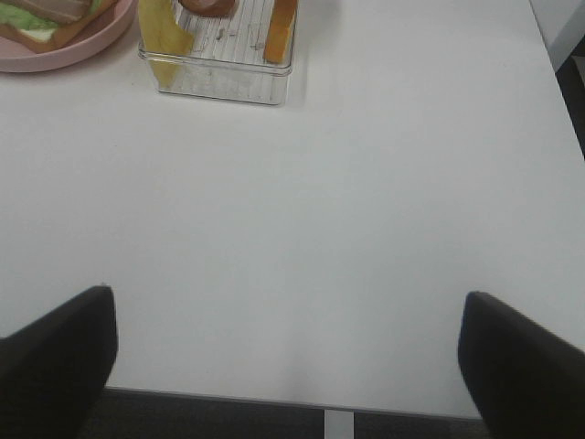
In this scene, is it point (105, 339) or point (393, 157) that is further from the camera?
point (393, 157)

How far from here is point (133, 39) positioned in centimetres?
45.9

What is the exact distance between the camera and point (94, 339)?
0.346 ft

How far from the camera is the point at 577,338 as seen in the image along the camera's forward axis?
0.337 meters

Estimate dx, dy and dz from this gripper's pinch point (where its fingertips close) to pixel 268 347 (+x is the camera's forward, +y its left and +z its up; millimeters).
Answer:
(195, 17, -68)

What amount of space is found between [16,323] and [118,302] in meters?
0.065

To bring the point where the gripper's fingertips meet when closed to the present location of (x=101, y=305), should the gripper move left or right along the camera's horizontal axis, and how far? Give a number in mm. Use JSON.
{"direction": "left", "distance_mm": 45}

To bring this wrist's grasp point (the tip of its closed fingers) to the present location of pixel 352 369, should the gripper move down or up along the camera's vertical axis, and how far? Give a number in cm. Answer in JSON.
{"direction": "down", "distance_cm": 8.2}

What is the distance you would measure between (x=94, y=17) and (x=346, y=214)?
1.031ft

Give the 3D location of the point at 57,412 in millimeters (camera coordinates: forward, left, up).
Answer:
(91, 47, -42)

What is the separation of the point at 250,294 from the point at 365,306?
0.084 metres

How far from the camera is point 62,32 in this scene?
16.80 inches

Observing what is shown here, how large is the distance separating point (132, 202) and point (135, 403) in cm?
14.9

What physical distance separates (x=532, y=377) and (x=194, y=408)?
0.252m

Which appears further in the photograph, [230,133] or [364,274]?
[230,133]

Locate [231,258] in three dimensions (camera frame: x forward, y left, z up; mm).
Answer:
(347, 46, -42)

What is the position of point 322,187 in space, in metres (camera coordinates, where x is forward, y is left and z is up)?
(0.387, -0.025, 0.014)

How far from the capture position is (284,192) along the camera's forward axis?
0.381 m

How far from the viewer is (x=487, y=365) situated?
0.354 feet

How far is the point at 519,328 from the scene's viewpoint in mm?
98

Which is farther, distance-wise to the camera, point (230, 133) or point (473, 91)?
point (473, 91)

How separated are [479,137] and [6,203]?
406mm

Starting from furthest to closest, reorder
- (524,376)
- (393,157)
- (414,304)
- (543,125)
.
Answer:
(543,125) → (393,157) → (414,304) → (524,376)

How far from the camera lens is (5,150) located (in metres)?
0.380

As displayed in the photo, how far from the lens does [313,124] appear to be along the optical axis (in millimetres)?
421

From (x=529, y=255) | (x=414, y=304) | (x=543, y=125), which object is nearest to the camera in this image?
(x=414, y=304)

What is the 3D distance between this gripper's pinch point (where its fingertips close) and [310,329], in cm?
21.2
